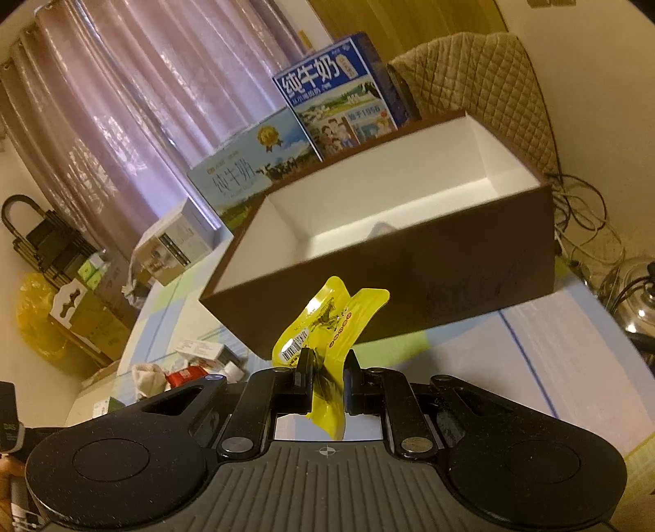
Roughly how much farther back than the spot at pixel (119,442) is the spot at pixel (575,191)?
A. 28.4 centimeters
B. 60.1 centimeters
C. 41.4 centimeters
B
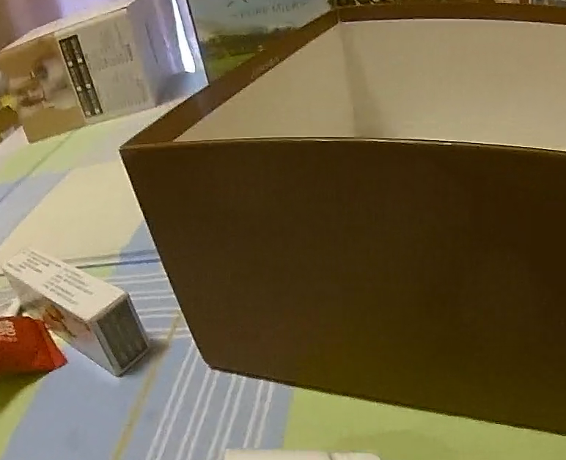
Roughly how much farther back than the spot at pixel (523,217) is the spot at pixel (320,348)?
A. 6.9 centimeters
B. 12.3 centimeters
A
